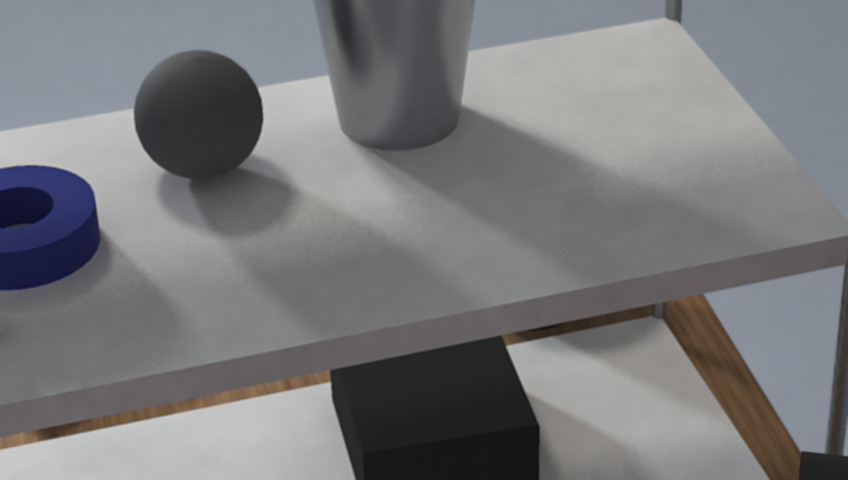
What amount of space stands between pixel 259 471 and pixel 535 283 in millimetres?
250

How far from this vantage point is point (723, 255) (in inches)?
33.28

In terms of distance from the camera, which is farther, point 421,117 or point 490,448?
point 490,448

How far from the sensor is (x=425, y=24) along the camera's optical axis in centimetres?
87.7

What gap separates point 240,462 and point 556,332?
20.7 centimetres

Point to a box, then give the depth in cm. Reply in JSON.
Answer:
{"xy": [438, 416], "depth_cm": 99.0}

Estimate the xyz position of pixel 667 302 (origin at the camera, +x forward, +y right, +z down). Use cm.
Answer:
(111.6, 13.3, 3.4)

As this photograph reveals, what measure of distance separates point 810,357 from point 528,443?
1238 mm

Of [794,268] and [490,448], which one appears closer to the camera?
[794,268]

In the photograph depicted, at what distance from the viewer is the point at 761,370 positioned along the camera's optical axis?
7.071 feet

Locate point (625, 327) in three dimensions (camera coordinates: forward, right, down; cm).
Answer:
(111.4, 11.0, 4.8)

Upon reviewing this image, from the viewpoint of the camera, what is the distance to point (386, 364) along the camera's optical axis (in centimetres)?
102.5

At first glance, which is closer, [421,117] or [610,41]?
[421,117]

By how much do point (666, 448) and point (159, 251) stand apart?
1.003 ft

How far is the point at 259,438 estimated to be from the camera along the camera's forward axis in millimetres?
1045

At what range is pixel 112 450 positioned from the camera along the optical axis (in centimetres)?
104.0

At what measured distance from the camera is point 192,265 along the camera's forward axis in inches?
33.48

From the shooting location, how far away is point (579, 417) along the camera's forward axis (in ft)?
3.449
